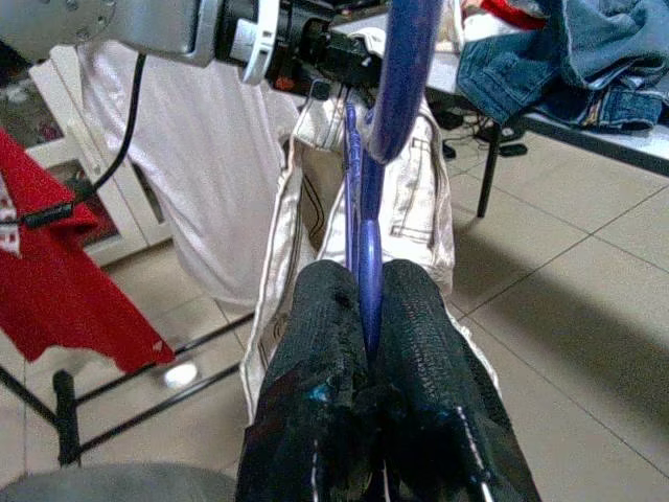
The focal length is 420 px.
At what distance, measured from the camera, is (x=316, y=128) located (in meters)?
0.257

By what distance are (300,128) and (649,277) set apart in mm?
1171

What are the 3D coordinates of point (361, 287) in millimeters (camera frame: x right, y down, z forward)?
(5, 8, 82)

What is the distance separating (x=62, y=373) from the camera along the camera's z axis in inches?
42.29

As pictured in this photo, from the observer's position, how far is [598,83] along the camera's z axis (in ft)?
1.218

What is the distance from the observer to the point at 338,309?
7.2 cm

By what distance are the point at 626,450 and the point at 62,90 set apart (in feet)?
4.955

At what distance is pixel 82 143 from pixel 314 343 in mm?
1332

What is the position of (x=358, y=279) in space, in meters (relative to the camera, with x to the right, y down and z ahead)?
(0.005, 0.006, 0.085)

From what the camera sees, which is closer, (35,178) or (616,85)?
(616,85)

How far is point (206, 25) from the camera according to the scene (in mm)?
239

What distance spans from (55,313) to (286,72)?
0.816m

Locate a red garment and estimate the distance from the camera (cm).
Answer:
(73, 282), 80.6 cm

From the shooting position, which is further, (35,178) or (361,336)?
(35,178)

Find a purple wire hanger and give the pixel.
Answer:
(402, 74)

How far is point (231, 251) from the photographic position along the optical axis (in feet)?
3.232

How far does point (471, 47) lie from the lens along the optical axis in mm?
505

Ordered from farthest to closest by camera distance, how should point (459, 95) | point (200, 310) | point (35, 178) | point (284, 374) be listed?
point (200, 310) > point (35, 178) > point (459, 95) > point (284, 374)

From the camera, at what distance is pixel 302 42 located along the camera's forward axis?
257 mm
